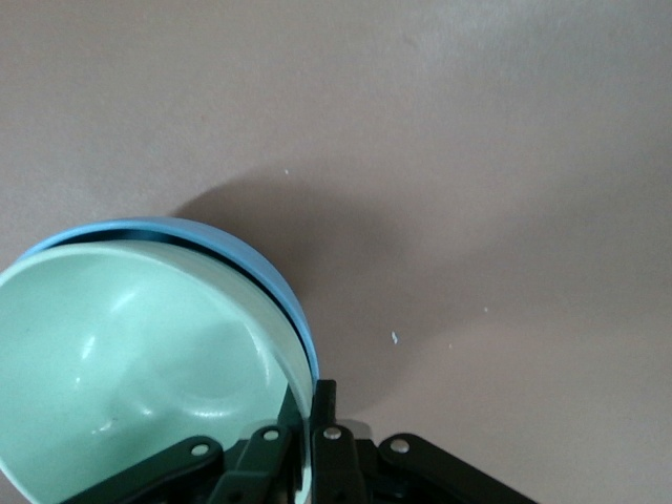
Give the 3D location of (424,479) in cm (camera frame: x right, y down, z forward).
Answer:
(2.0, 5.3, 9.5)

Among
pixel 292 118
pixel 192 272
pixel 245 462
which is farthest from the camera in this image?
pixel 292 118

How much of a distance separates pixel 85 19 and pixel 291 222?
12.7cm

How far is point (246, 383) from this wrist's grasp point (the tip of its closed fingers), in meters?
0.044

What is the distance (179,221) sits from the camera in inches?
6.16

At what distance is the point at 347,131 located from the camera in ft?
0.599

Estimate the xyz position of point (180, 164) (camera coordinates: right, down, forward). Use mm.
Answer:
(-75, -43, 193)

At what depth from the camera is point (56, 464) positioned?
0.155 m

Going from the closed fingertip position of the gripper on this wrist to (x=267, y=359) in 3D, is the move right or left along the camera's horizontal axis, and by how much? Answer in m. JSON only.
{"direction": "left", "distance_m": 0.022}

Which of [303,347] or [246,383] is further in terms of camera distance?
[246,383]

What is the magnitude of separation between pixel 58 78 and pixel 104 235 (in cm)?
9.7

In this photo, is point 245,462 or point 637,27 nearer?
point 245,462

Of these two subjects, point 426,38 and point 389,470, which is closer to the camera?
point 389,470

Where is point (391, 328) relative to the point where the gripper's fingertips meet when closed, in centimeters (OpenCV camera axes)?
(3.7, -2.2, 4.3)

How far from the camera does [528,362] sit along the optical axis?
20.6 cm

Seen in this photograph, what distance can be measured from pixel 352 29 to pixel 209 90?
0.068 metres

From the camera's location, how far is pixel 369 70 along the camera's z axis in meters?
0.175

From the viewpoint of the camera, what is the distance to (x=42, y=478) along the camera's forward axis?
0.492 ft

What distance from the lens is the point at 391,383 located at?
0.706 feet

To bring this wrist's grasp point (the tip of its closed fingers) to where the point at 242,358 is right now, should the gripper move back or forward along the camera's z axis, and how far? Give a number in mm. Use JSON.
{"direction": "forward", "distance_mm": 27}

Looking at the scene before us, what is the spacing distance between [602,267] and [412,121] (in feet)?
0.372

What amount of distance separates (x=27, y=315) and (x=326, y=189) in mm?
127

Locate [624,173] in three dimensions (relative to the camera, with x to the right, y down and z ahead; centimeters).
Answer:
(12.6, -3.5, 17.8)

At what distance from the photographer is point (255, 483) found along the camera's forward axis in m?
0.089

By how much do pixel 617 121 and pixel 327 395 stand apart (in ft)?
0.545

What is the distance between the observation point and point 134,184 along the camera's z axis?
0.647 feet

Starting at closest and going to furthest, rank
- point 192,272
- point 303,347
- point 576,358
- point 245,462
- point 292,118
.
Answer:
point 245,462 < point 192,272 < point 303,347 < point 292,118 < point 576,358
